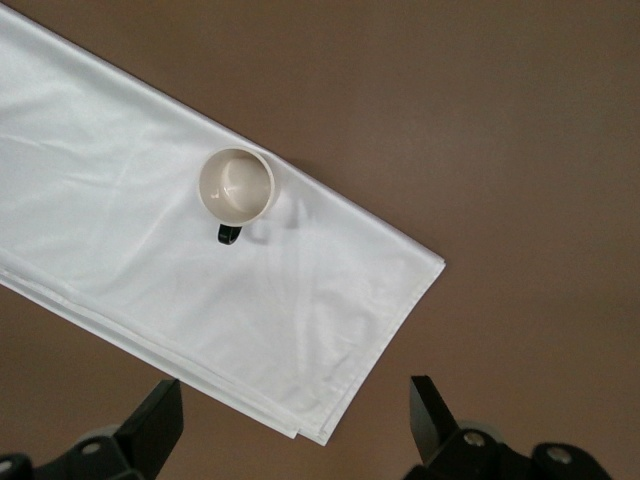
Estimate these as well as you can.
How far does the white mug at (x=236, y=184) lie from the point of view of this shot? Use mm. about 535 mm
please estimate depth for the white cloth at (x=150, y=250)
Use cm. about 55.4 cm
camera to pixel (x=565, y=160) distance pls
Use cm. about 52.0 cm
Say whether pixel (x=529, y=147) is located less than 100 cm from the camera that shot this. yes
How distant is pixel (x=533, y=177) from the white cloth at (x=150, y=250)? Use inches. about 21.5 in
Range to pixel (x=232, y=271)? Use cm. about 55.5 cm
